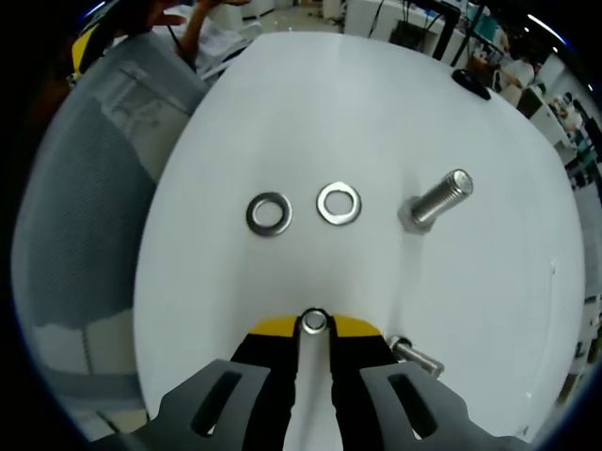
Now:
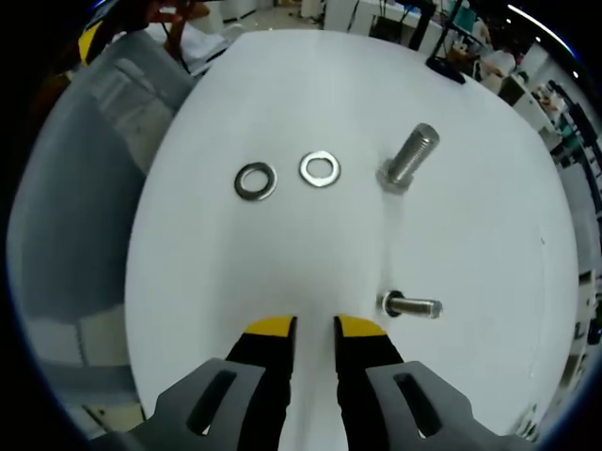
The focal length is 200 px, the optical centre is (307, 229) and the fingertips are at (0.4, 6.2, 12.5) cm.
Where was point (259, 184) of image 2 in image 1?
[273, 218]
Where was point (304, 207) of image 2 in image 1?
[320, 246]
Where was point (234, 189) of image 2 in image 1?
[246, 221]
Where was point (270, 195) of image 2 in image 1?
[284, 231]
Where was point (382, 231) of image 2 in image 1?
[398, 277]
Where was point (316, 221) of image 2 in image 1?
[331, 264]
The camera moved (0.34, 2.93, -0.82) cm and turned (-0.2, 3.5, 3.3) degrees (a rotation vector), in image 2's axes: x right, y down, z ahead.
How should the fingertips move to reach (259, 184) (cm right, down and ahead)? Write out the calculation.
Match in image 1: (273, 218)
Lens distortion: small
Without the rotation = (273, 218) rotated by (0.2, -3.5, -3.3) degrees = (260, 220)
Parallax in y = 220 - 184 = 36 px
Pixels from centre = 220 - 229 = -9 px
Depth = (focal length · move down - pixels from centre · move ahead) / parallax = (200 · 2.93 - (-9) · (-0.82)) / 36 = (586 - 7.38) / 36 = 578.62 / 36 = 16.1 cm
Right of the camera ≈ -4.0 cm
Down from the camera ≈ -3.7 cm
Offset = (right, down, depth) - fingertips = (-4.0, -3.7, 16.1) - (0.4, 6.2, 12.5) = (-4.4, -9.9, 3.6) cm
If I closed now, would that point be between the fingertips? no
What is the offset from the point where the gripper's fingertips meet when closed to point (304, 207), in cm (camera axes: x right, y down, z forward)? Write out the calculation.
Match in image 1: (320, 246)
Lens distortion: small
Without the rotation = (320, 246) rotated by (0.2, -3.5, -3.3) degrees = (309, 245)
Parallax in y = 245 - 207 = 38 px
Pixels from centre = 245 - 229 = 16 px
Depth = (focal length · move down - pixels from centre · move ahead) / parallax = (200 · 2.93 - 16 · (-0.82)) / 38 = (586 - (-13.12)) / 38 = 599.12 / 38 = 15.8 cm
Right of the camera = (x - centre x) · depth / focal length = (304 - 307) · 15.8 / 200 = -0.2 cm
Down from the camera = (y - centre y) · depth / focal length = (207 - 229) · 15.8 / 200 = -1.7 cm
Offset = (right, down, depth) - fingertips = (-0.2, -1.7, 15.8) - (0.4, 6.2, 12.5) = (-0.6, -7.9, 3.3) cm
If I closed now, would that point be between the fingertips? no
